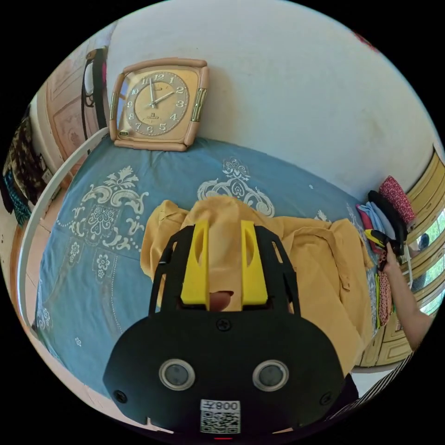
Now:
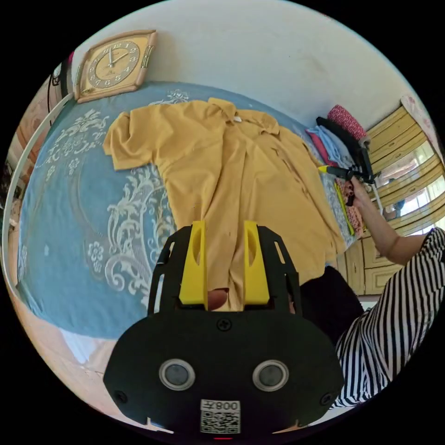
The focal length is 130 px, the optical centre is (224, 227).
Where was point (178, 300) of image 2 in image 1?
on the gripper
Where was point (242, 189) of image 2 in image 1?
hidden
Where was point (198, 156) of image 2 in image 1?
hidden
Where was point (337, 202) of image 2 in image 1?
[374, 299]
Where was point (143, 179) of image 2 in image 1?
hidden
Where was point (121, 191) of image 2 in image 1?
hidden
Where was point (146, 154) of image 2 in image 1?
hidden
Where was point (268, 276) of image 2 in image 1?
on the gripper
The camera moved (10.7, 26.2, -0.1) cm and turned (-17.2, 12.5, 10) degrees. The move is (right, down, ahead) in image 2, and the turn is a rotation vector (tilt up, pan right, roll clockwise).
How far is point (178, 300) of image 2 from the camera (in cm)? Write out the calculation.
Match in image 1: it moves with the camera, so can't triangulate
Estimated depth: about 6.2 cm
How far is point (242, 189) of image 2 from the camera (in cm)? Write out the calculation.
Match in image 1: hidden, so can't triangulate
Estimated depth: about 34.4 cm
